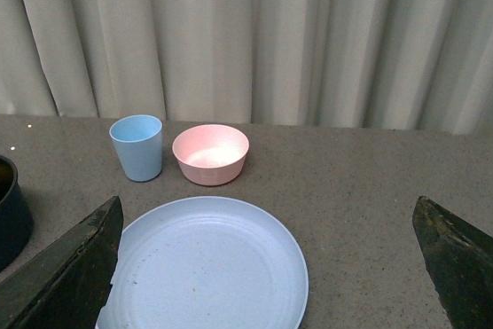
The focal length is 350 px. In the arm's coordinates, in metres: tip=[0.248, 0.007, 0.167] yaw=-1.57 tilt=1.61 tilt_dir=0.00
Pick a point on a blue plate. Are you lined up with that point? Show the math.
Blue plate: pixel (205, 263)
Spot straight below the gripper: below the image
Offset right in the image ≈ -0.047 m
Offset up in the image ≈ 0.210 m
Image right, in the arm's axes = (cos(yaw), sin(yaw)) = (cos(-1.57), sin(-1.57)) = (0.001, -1.000)
Image up, in the arm's axes = (-sin(yaw), cos(yaw)) = (1.000, 0.001)
Move = offset right * image right + offset up * image up = -0.047 * (0.001, -1.000) + 0.210 * (1.000, 0.001) = (0.210, 0.047) m
Target = tip + move = (0.248, 0.007) + (0.210, 0.047) = (0.458, 0.054) m
Length of the move = sqrt(0.210^2 + 0.047^2) = 0.215 m
Lined up (within 0.02 m)? 0.215 >= 0.02, so no
